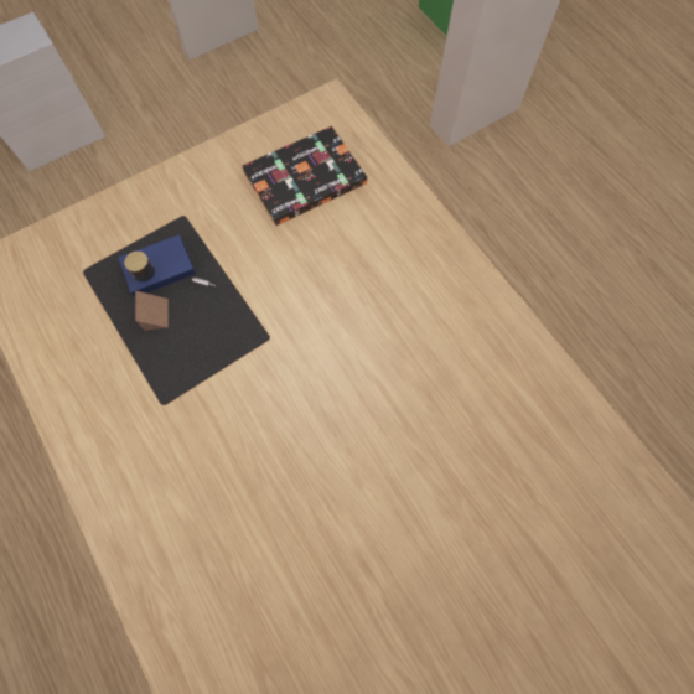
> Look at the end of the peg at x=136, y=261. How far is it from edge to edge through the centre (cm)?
4.3 centimeters
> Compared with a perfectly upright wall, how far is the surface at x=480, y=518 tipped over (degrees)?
90°
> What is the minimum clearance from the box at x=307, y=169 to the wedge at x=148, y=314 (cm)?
26.8 centimeters
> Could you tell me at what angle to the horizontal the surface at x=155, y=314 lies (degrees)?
46°
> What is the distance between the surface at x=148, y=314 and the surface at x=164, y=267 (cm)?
10.7 centimeters
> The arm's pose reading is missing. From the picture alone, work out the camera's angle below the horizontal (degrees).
69°
